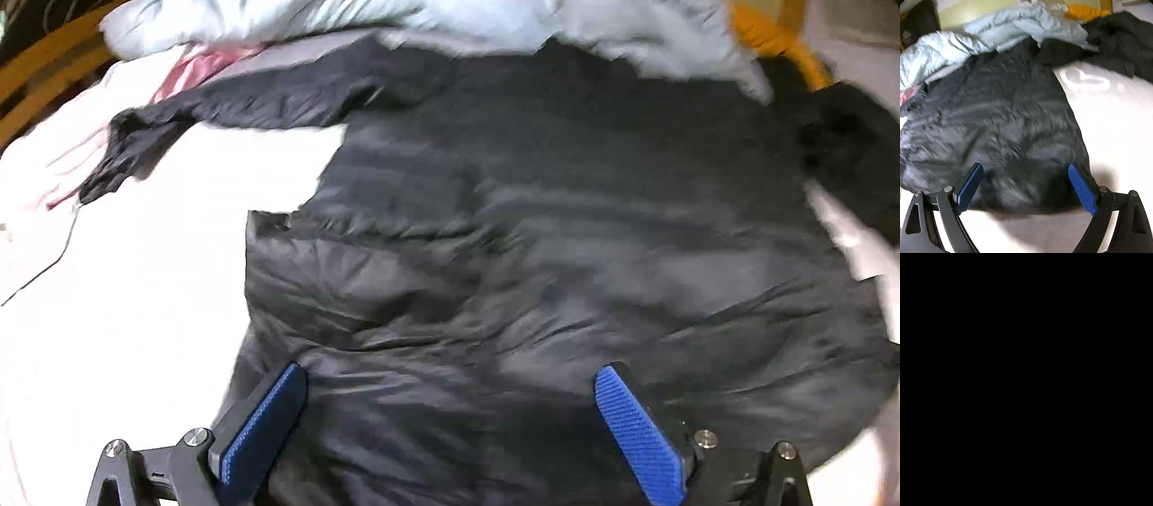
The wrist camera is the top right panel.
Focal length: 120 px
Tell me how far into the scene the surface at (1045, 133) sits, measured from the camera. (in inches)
6.1 in
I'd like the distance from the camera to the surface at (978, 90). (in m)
0.263 m
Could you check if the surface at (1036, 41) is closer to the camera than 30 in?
yes
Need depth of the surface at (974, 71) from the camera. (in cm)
36.9 cm
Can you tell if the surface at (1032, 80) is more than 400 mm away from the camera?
no
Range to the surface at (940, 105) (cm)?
26.5 cm
